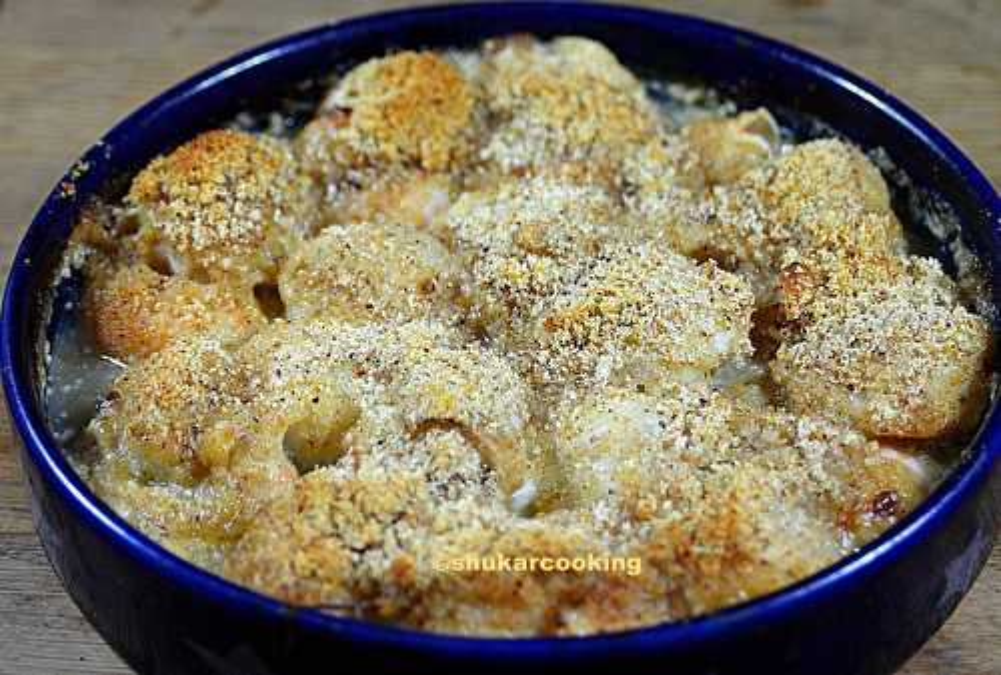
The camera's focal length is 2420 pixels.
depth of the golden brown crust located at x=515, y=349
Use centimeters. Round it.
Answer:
Estimated at 57 cm.
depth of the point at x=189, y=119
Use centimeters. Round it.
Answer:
Estimated at 64 cm.
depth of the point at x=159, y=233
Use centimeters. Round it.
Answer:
Estimated at 60 cm.
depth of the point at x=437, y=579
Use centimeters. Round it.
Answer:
Estimated at 50 cm.
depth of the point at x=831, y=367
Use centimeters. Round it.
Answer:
Estimated at 55 cm.
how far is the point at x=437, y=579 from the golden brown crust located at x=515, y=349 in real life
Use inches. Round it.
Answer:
Best guess: 3 in.
